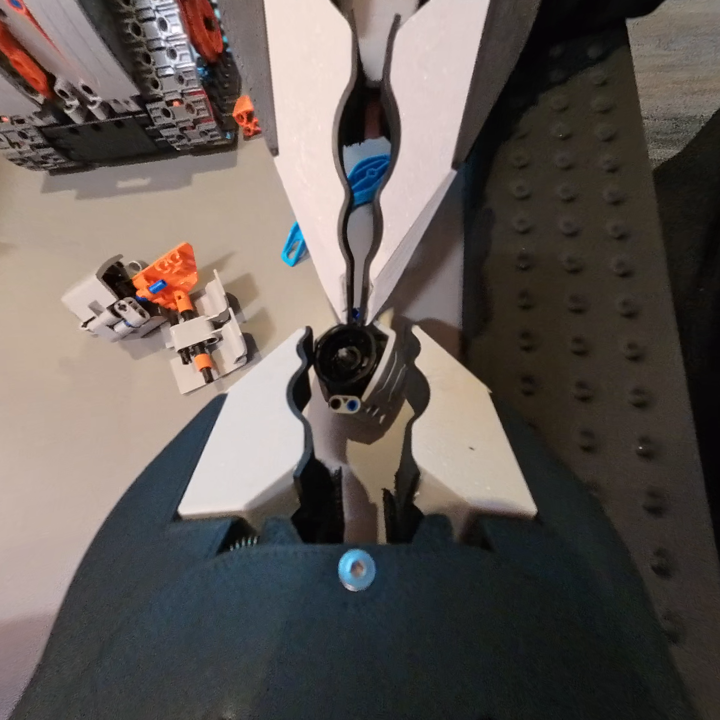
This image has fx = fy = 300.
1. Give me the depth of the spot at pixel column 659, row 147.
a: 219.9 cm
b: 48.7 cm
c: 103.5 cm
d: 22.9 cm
c
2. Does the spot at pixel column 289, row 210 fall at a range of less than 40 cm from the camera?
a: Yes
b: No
a
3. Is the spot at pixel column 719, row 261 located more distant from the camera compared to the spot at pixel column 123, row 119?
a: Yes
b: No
b
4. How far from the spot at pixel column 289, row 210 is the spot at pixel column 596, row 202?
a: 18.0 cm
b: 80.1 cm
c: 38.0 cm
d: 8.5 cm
a
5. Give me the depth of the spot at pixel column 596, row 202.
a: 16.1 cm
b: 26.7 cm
a
